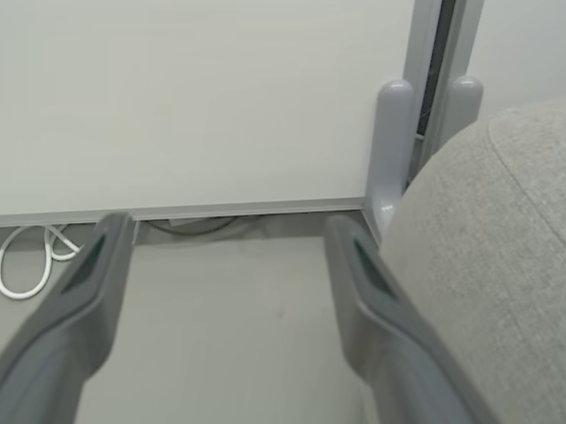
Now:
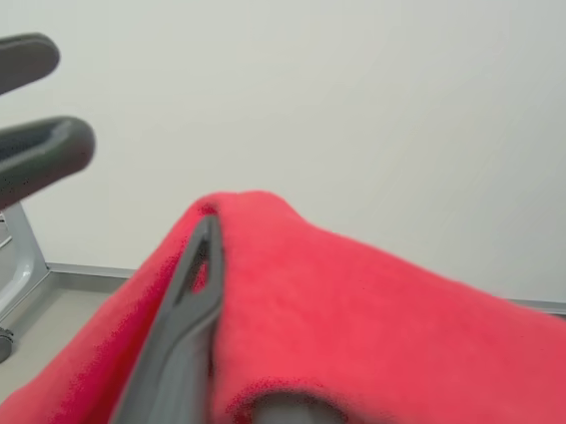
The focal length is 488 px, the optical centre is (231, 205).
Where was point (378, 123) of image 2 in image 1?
[91, 4]
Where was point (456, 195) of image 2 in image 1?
[190, 90]
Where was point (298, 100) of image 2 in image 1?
out of view
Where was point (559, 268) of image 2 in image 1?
[301, 164]
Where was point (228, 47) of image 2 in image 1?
out of view
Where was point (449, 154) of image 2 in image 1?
[175, 41]
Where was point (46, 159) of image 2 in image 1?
moved
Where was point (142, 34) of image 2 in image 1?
out of view
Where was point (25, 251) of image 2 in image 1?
out of view
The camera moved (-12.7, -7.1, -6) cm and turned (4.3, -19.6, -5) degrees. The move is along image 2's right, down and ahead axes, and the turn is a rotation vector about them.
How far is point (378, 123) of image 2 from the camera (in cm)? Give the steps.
In image 1: (91, 4)
Lens distortion: small
Corrected for the turn = (91, 4) rotated by (-4.3, 19.6, 5) degrees = (278, 48)
Disparity in x = 278 - 378 = -100 px
Pixels from centre = 278 - 231 = 47 px
Depth = (focal length * move right - pixels from centre * move ahead) / disparity = (488 * (-12.7) - 47 * (-6)) / (-100) = (-6197.6 - (-282)) / (-100) = -5915.6 / (-100) = 59.2 cm
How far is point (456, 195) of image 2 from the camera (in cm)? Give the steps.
In image 1: (190, 90)
Lens distortion: small
Corrected for the turn = (190, 90) rotated by (-4.3, 19.6, 5) degrees = (368, 129)
Disparity in x = 368 - 456 = -88 px
Pixels from centre = 368 - 231 = 137 px
Depth = (focal length * move right - pixels from centre * move ahead) / disparity = (488 * (-12.7) - 137 * (-6)) / (-88) = (-6197.6 - (-822)) / (-88) = -5375.6 / (-88) = 61.1 cm
